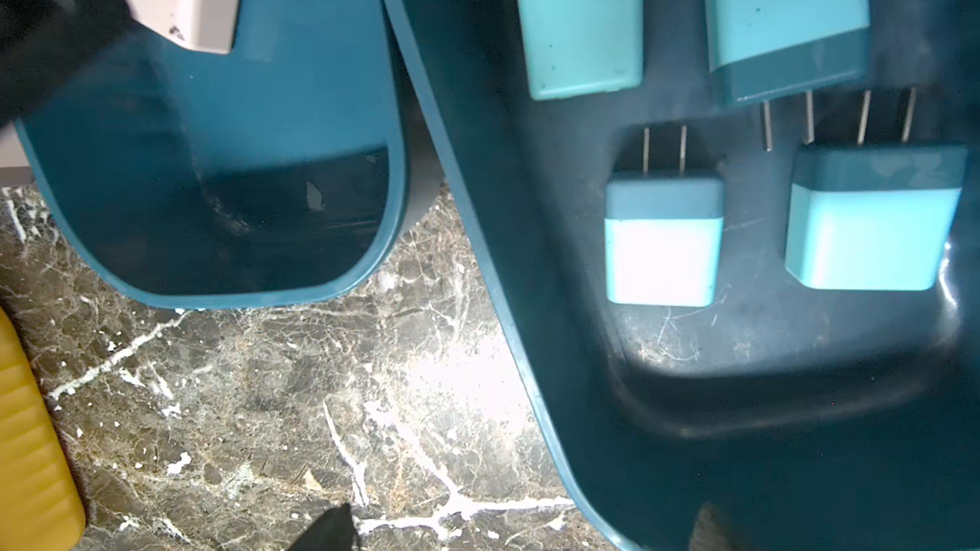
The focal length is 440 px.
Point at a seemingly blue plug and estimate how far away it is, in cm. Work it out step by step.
Location: (664, 207)
Endpoints: (605, 212), (723, 218)
Size in the image = sqrt((723 - 605)**2 + (218 - 212)**2) = 118 px
True size ~ 4.1 cm
Depth = focal length * true size / size in the image = 440 * 4.1 / 118 = 15.3 cm
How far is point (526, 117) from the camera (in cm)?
18.4
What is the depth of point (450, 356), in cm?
23.4
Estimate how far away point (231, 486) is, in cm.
30.9
